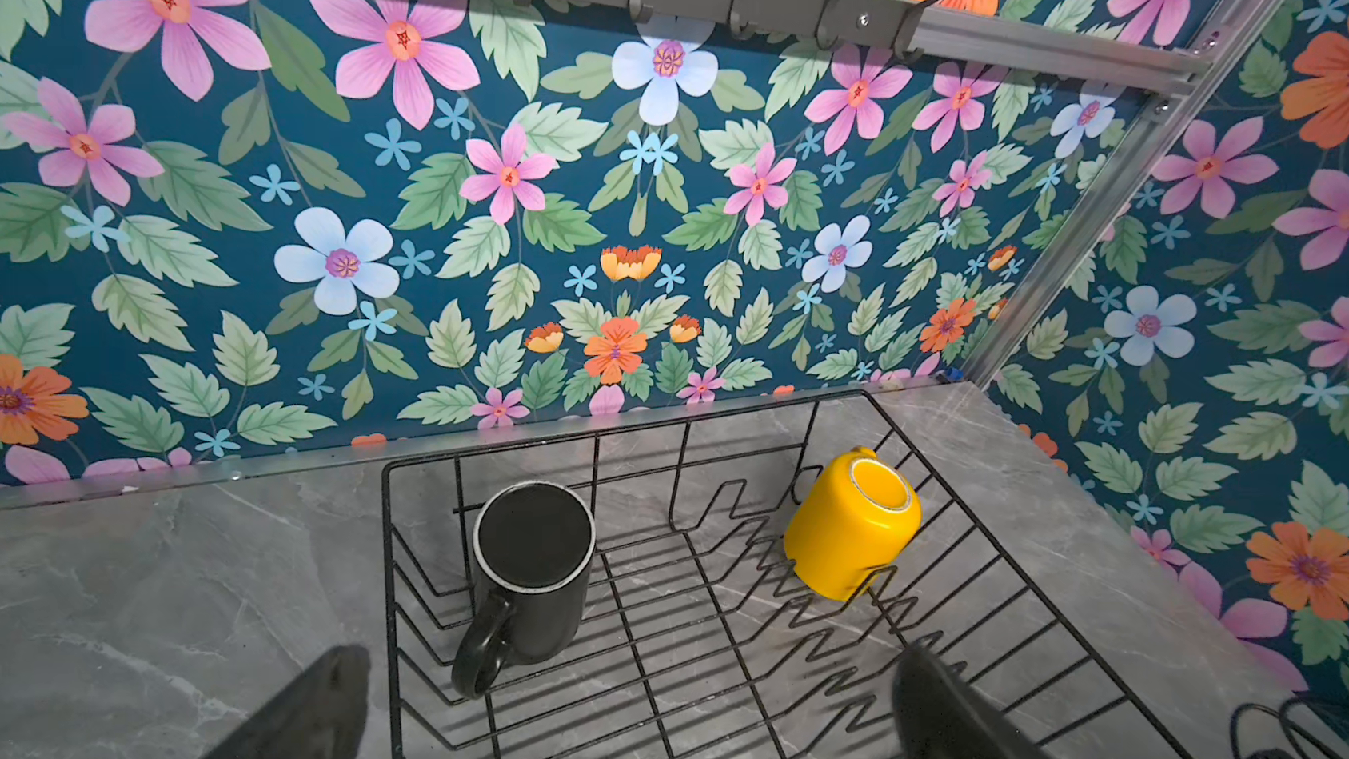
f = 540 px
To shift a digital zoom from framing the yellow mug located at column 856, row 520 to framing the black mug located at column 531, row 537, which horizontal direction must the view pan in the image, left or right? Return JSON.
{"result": "left"}
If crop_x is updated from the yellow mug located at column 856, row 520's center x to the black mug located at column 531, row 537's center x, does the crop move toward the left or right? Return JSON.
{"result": "left"}
